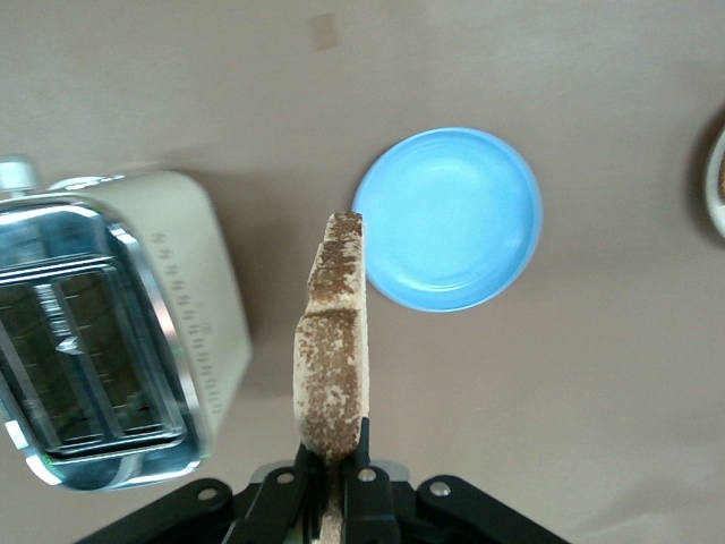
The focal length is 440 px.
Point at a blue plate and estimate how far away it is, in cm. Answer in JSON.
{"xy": [449, 201], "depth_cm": 47.3}
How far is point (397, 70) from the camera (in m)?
0.436
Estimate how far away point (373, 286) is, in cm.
51.0
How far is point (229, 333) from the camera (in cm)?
44.0
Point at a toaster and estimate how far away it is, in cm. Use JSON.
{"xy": [127, 346], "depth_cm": 33.5}
